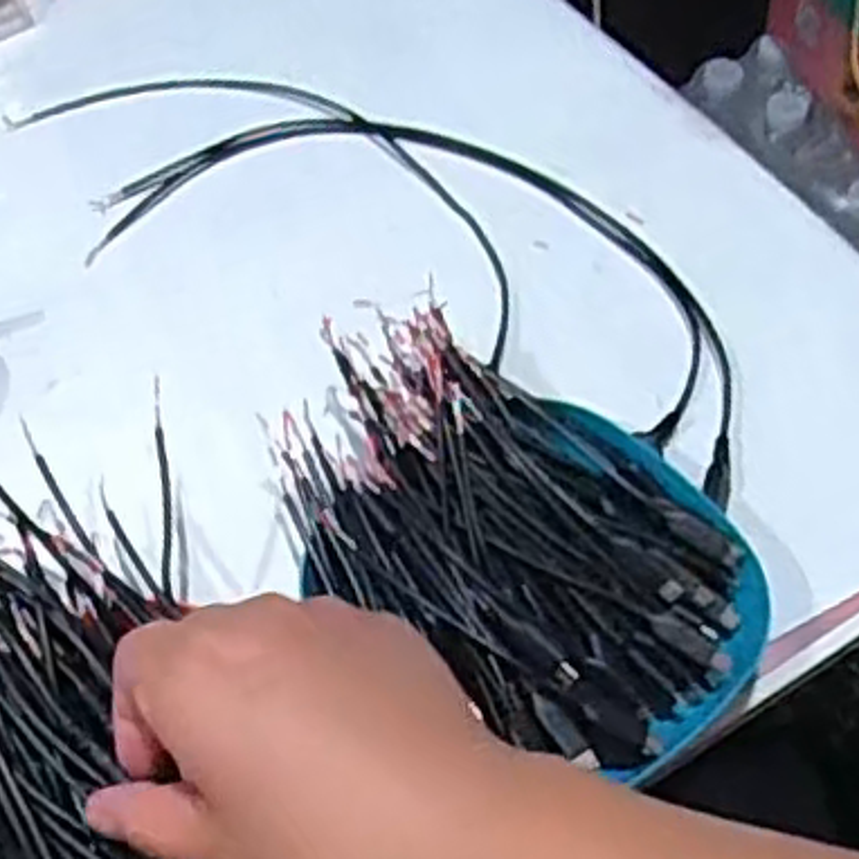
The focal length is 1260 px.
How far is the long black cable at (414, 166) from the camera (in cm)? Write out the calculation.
Endpoints: (10, 120), (731, 395)
Real span ≈ 34.2 cm
Span in the image = √((731 − 10)² + (395 − 120)²) = 772 px
Distance from the camera = focal length × real span ÷ span in the image = 1260 × 34.2 ÷ 772 = 55.8 cm
